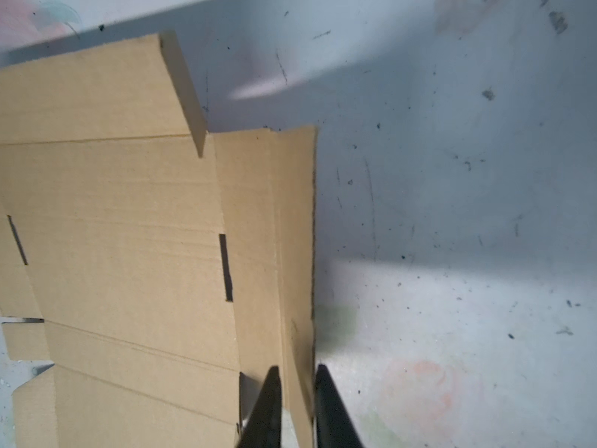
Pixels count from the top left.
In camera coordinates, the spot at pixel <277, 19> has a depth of 140 mm.
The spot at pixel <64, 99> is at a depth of 139 mm.
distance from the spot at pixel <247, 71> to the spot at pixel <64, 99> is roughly 101 mm
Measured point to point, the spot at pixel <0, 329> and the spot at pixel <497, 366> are 418 mm apart.
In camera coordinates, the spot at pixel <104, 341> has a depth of 186 mm.
